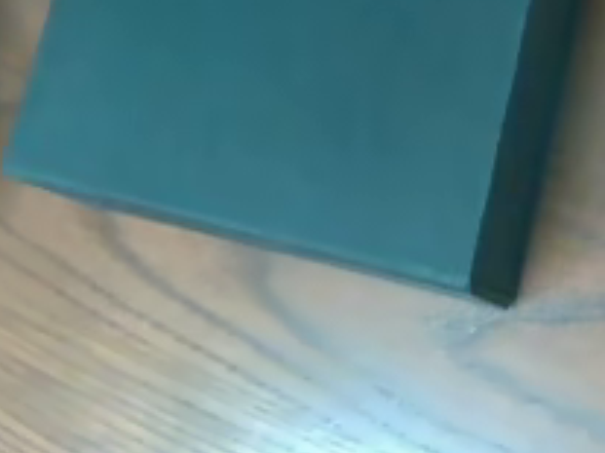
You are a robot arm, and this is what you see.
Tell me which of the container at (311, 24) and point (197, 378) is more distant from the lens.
Point (197, 378) is farther.
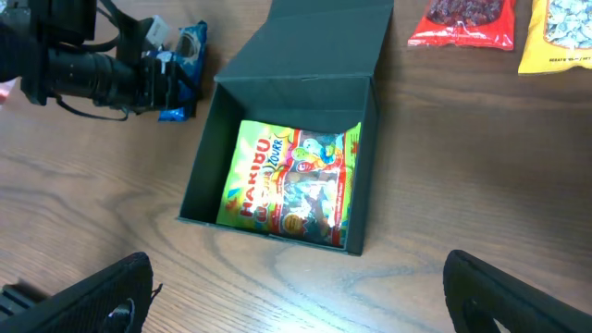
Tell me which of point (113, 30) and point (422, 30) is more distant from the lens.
Point (113, 30) is farther.
